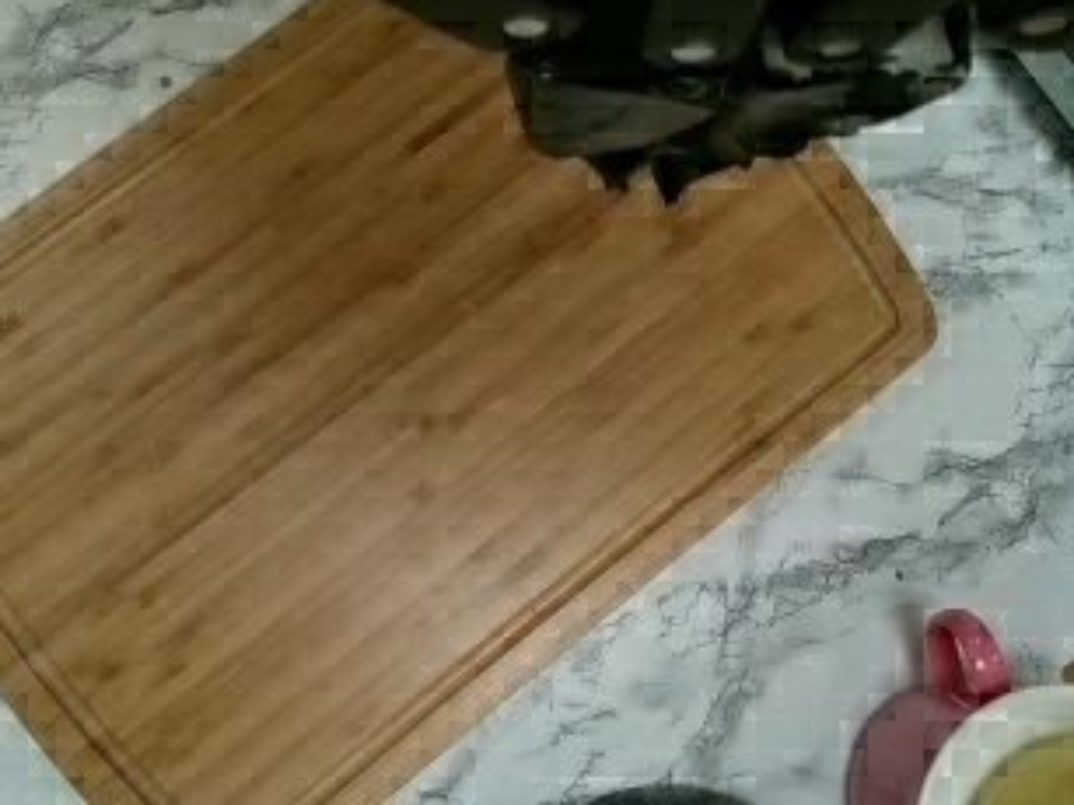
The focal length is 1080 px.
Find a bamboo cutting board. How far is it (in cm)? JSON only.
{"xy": [358, 421], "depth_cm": 46.0}
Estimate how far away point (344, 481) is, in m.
0.456
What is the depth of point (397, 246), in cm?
47.3
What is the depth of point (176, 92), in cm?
50.4
